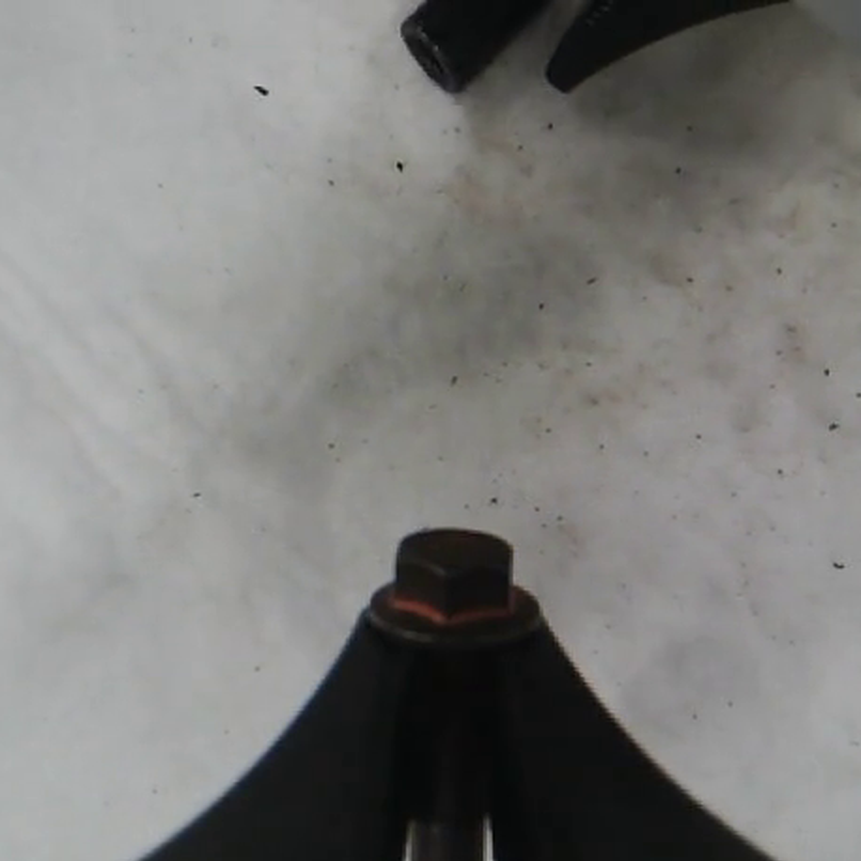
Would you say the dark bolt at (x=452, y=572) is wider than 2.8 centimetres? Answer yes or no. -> no
